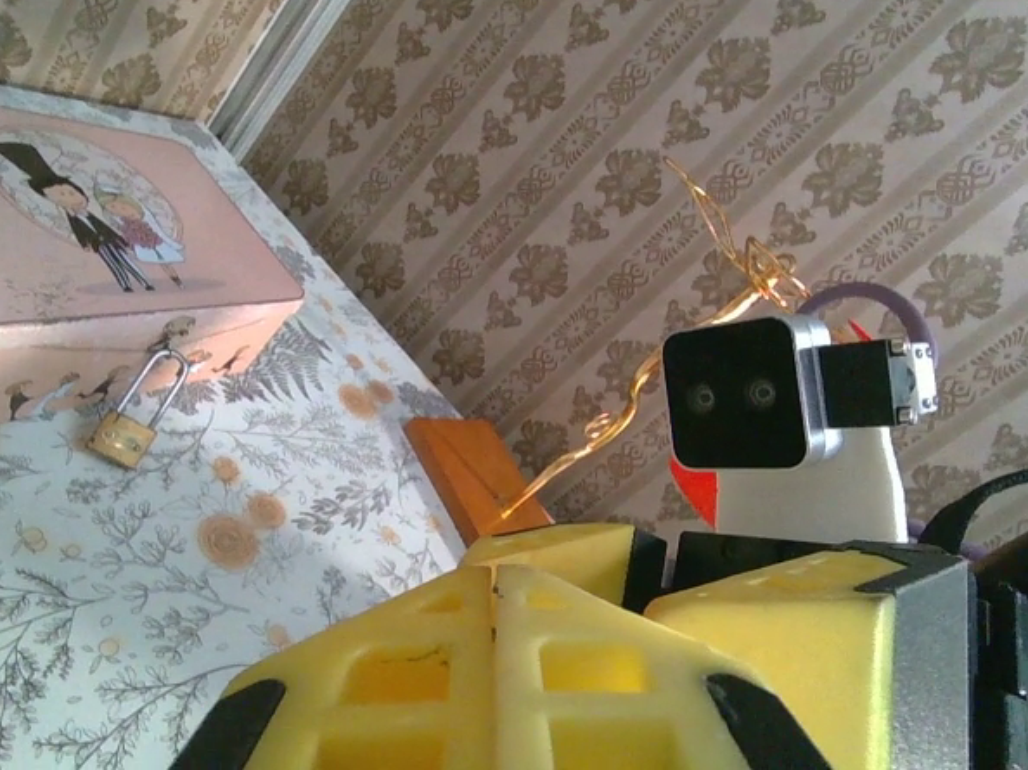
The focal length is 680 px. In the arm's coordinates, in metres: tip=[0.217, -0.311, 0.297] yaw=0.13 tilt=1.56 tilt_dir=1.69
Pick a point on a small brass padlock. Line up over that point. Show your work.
Small brass padlock: at (120, 436)
Where the gripper would land: below the image
Error right in the image ≈ -0.075 m
Error up in the image ≈ 0.258 m
Image right, in the arm's axes = (cos(yaw), sin(yaw)) = (cos(0.13), sin(0.13)) = (0.992, 0.130)
Image up, in the arm's axes = (-sin(yaw), cos(yaw)) = (-0.130, 0.992)
Move = error right × image right + error up × image up = -0.075 × (0.992, 0.130) + 0.258 × (-0.130, 0.992) = (-0.108, 0.246) m
Goal = tip + move = (0.217, -0.311) + (-0.108, 0.246) = (0.109, -0.065) m
Length of the move = √((-0.108)² + 0.246²) = 0.269 m
Already lined up (within 0.02 m)? 0.269 ≥ 0.02, so no
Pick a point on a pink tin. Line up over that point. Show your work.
Pink tin: at (82, 227)
Where the gripper would land: below the image
Error right in the image ≈ -0.162 m
Error up in the image ≈ 0.313 m
Image right, in the arm's axes = (cos(yaw), sin(yaw)) = (cos(0.13), sin(0.13)) = (0.992, 0.130)
Image up, in the arm's axes = (-sin(yaw), cos(yaw)) = (-0.130, 0.992)
Move = error right × image right + error up × image up = -0.162 × (0.992, 0.130) + 0.313 × (-0.130, 0.992) = (-0.201, 0.289) m
Goal = tip + move = (0.217, -0.311) + (-0.201, 0.289) = (0.016, -0.022) m
Length of the move = √((-0.201)² + 0.289²) = 0.352 m
Already lined up (within 0.02 m)? 0.352 ≥ 0.02, so no
